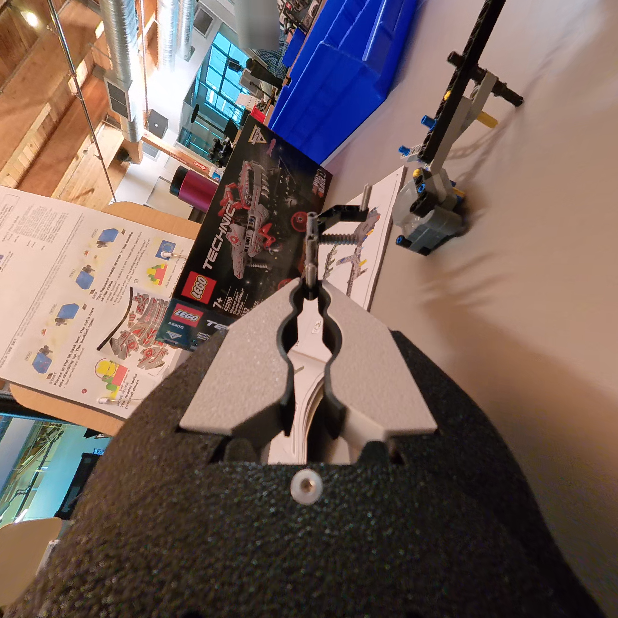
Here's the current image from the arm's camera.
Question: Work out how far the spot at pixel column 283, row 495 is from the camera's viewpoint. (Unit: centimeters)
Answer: 4.9 cm

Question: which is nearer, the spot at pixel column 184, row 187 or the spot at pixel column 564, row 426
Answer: the spot at pixel column 564, row 426

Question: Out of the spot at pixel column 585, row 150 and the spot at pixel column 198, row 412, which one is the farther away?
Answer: the spot at pixel column 585, row 150

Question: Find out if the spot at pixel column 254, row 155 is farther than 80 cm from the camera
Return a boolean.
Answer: false

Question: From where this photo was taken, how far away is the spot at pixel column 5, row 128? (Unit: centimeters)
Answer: 313.1 cm

